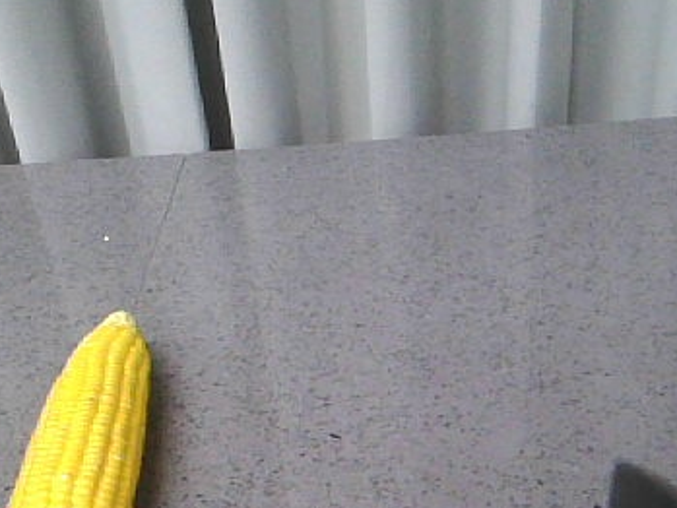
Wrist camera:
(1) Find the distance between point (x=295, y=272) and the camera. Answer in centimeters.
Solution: About 60.0 cm.
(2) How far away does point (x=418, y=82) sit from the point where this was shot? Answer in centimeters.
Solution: Depth: 77.0 cm.
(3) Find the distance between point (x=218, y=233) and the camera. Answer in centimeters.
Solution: 65.2 cm from the camera.
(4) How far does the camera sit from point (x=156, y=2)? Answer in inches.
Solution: The camera is 28.5 in from point (x=156, y=2).
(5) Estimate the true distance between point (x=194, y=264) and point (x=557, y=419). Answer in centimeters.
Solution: I'd say 26.5 cm.
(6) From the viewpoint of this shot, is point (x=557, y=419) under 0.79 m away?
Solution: Yes
